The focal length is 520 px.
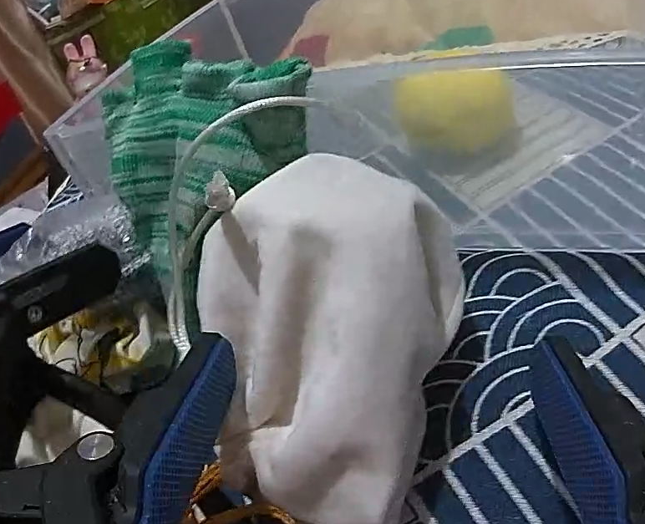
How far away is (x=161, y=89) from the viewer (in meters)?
0.15

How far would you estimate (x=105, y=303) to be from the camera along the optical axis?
0.17 meters

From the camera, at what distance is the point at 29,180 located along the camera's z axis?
1.05m

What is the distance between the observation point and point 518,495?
0.361 feet

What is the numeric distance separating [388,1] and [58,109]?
1709 mm

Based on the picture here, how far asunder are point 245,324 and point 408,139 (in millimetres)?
71

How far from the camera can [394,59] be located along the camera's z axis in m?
0.29

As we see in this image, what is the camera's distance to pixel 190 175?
0.451 ft

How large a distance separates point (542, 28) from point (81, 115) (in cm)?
24.6

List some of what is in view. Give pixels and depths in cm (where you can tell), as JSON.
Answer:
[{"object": "yellow ball", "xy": [454, 106], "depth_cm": 12.9}, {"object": "green knit glove", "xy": [202, 139], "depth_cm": 12.9}, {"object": "clear plastic bin", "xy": [561, 198]}, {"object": "white drawstring pouch", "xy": [327, 332], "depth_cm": 10.7}]

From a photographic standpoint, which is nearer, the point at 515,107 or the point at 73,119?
the point at 515,107

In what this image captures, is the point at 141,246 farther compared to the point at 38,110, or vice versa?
the point at 38,110

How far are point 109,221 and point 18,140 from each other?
109.7cm

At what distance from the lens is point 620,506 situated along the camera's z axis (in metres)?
0.06

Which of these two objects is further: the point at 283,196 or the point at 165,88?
the point at 165,88

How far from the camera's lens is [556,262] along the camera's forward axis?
15.2 centimetres

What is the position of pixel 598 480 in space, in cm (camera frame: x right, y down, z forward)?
(4.4, 3.7, 7.1)

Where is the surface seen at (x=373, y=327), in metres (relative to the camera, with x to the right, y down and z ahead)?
(0.010, 0.013, 0.104)
